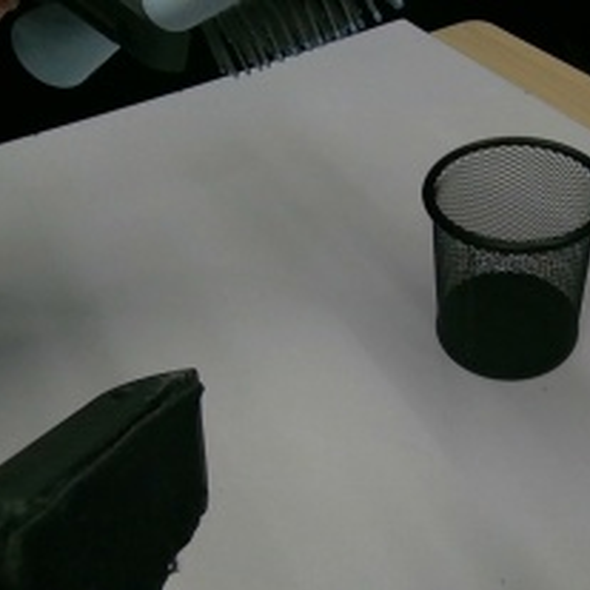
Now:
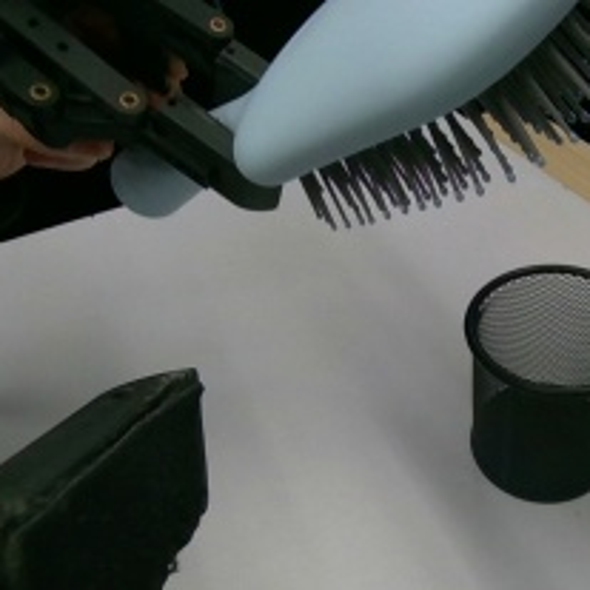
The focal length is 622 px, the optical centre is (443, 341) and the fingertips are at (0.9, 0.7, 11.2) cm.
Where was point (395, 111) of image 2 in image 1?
out of view
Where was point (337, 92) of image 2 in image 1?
out of view
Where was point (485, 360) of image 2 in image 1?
[444, 222]
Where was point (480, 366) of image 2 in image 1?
[440, 234]
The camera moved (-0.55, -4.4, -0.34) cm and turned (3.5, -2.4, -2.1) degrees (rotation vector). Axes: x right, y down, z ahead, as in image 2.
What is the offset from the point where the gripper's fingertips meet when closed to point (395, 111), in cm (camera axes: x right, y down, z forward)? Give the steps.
Match in image 1: out of view, so can't triangulate
Estimated depth ≈ 13.7 cm
Right of the camera = (x - centre x) · depth / focal length = (395 - 443) · 13.7 / 622 = -1.1 cm
Down from the camera = (y - centre y) · depth / focal length = (111 - 341) · 13.7 / 622 = -5.1 cm
Offset = (right, down, depth) - fingertips = (-1.1, -5.1, 13.7) - (0.9, 0.7, 11.2) = (-2.0, -5.8, 2.5) cm
Between the fingers? no
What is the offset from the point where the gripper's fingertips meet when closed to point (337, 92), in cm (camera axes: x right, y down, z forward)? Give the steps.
Match in image 1: out of view, so can't triangulate
Estimated depth ≈ 14.0 cm
Right of the camera = (x - centre x) · depth / focal length = (337 - 443) · 14.0 / 622 = -2.4 cm
Down from the camera = (y - centre y) · depth / focal length = (92 - 341) · 14.0 / 622 = -5.6 cm
Offset = (right, down, depth) - fingertips = (-2.4, -5.6, 14.0) - (0.9, 0.7, 11.2) = (-3.3, -6.3, 2.8) cm
Between the fingers? no
